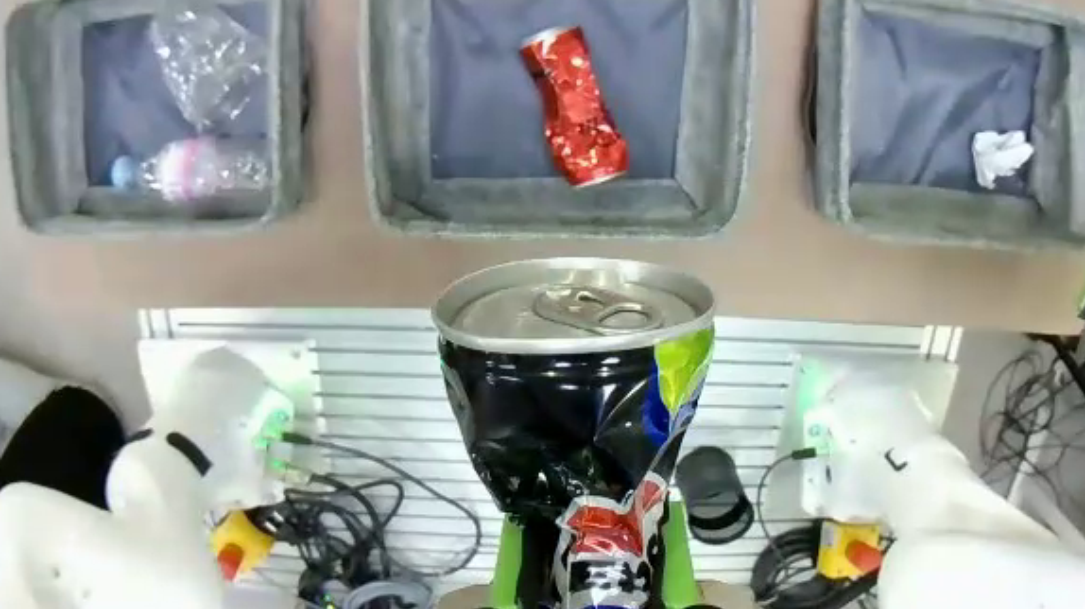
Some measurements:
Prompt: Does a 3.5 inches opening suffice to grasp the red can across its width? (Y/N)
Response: Y

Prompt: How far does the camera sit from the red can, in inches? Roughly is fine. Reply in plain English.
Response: The red can is at a depth of 20 inches.

